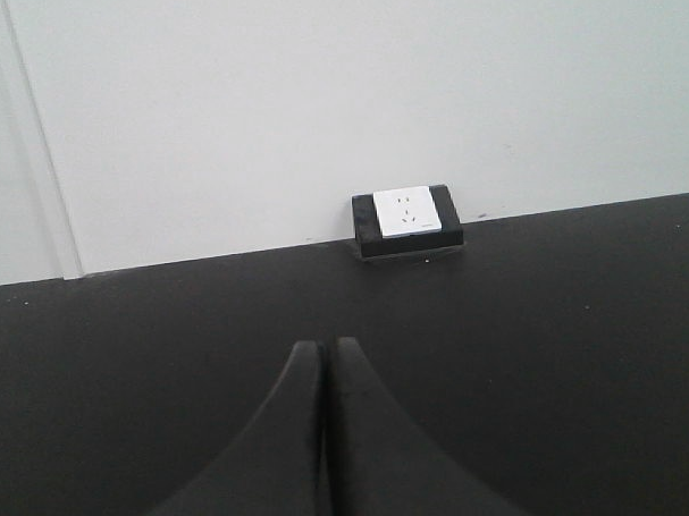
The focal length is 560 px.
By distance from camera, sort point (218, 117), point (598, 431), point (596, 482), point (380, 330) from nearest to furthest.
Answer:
1. point (596, 482)
2. point (598, 431)
3. point (380, 330)
4. point (218, 117)

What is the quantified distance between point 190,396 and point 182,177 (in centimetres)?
39.3

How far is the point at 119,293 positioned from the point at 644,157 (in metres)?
0.806

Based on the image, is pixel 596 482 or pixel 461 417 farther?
pixel 461 417

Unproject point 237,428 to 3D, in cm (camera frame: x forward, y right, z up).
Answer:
(47.6, -9.0, -14.3)

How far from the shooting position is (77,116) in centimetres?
76.8

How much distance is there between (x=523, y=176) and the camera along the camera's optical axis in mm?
873

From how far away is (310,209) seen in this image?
0.856 meters

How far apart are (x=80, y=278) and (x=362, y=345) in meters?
0.497

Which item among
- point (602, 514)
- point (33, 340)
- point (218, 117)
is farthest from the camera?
point (218, 117)

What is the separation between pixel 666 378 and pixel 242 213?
583 millimetres

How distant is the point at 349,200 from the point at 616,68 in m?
0.431

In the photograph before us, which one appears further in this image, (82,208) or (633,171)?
(633,171)

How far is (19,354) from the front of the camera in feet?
2.086

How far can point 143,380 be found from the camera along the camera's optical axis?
561 millimetres

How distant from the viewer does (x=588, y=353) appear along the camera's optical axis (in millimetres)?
525

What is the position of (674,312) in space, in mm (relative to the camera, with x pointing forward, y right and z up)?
(577, 328, -54)

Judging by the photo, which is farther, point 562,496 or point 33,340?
point 33,340

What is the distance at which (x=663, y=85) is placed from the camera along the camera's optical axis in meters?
0.842

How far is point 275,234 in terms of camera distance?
865 millimetres

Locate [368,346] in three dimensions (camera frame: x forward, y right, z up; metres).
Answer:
(0.575, 0.024, -0.090)

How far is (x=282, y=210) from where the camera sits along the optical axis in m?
0.852

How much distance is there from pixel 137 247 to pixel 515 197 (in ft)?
1.932
